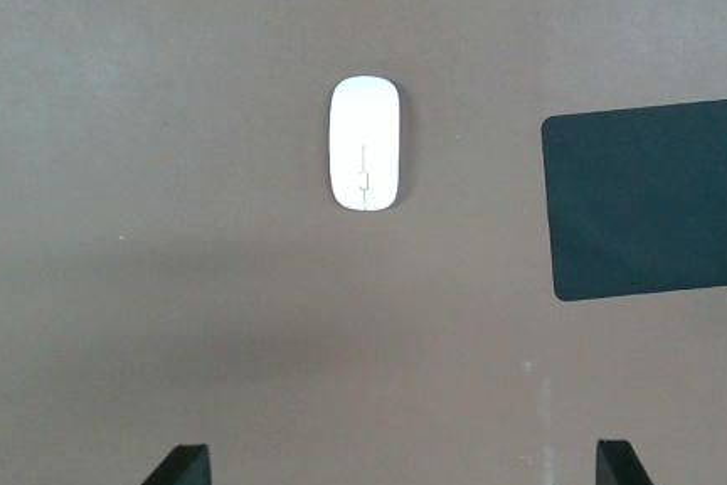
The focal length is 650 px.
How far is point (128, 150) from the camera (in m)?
0.56
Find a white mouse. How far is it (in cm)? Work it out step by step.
Position in the image: (366, 108)
Edge pixels: (365, 76), (365, 209)
Span in pixels = 209 - 76 = 133 px
Actual span: about 11.2 cm
Distance = focal length * actual span / span in pixels = 650 * 11.2 / 133 = 54.7 cm
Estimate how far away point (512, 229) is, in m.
0.57
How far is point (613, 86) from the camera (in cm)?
55.0
